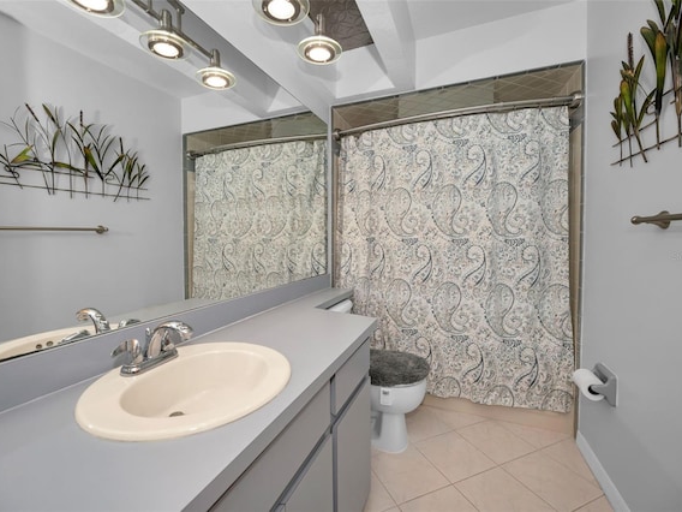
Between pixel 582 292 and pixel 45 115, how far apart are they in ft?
7.99

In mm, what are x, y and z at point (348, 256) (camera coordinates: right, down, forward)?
(55, 5, 2314)

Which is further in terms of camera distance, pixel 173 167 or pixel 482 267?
pixel 482 267

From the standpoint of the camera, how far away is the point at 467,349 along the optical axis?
79.9 inches

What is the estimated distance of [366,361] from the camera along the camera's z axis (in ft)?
4.33

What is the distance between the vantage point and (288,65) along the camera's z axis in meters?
1.81

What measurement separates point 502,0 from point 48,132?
2244 mm

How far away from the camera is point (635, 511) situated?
4.18 feet

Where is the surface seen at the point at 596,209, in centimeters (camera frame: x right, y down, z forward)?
(133, -24, 166)

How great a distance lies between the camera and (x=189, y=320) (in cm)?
113

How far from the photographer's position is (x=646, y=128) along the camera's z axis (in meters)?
1.24

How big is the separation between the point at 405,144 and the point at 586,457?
2106 millimetres

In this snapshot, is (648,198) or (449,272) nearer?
(648,198)

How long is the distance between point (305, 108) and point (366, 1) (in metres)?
0.75

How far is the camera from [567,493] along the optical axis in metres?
1.52

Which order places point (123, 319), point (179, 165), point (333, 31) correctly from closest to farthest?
point (123, 319)
point (179, 165)
point (333, 31)

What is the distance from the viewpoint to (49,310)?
75 cm

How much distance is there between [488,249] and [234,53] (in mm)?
1765

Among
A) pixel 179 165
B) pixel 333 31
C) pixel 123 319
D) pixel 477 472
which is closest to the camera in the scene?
pixel 123 319

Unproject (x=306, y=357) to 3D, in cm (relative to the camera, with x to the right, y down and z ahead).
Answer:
(-11, 32, 97)

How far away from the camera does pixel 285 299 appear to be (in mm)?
1781

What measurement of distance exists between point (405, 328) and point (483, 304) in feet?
1.72

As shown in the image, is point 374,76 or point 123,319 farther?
point 374,76
